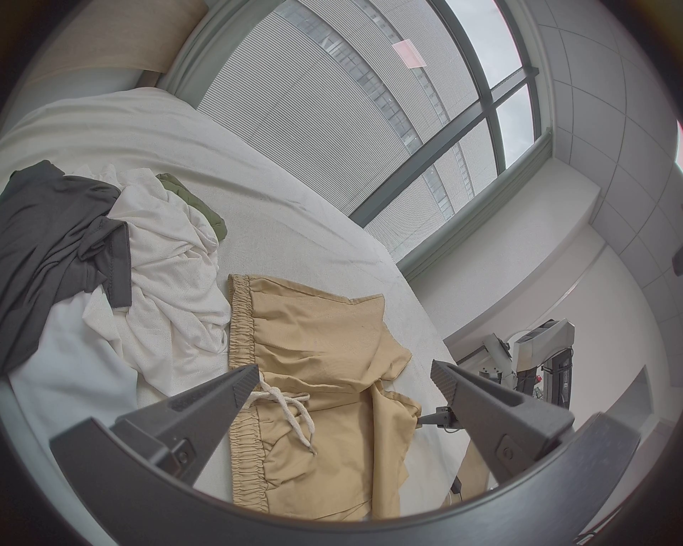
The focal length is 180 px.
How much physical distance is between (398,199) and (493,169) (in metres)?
1.262

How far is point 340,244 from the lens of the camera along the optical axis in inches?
29.14

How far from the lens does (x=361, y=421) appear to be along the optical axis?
0.817ft

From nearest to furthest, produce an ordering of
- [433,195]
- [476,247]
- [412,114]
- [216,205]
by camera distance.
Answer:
1. [216,205]
2. [412,114]
3. [433,195]
4. [476,247]

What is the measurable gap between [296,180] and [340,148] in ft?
1.371

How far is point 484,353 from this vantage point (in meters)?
1.847

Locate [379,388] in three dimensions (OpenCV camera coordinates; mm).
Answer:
(75, 223, 317)

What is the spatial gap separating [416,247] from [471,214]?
69.1 cm

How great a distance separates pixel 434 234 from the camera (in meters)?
1.744

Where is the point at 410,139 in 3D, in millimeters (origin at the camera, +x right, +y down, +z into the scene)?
(529, -1008, 1149)

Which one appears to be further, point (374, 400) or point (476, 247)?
point (476, 247)

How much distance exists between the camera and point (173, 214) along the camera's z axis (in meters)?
0.176

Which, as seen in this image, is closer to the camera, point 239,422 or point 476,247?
point 239,422

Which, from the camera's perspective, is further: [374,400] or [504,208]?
[504,208]

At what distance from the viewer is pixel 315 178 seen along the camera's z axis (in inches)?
46.32

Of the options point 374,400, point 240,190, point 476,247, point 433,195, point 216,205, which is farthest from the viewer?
point 476,247

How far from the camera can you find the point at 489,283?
5.254 feet

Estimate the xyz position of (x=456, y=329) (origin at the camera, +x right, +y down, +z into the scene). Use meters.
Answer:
(1.233, 0.598, 1.720)

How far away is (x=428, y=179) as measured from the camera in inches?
52.90

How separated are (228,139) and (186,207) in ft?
2.210

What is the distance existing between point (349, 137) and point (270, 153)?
0.518 m

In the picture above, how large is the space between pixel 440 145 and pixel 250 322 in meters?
1.637

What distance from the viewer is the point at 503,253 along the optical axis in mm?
1549
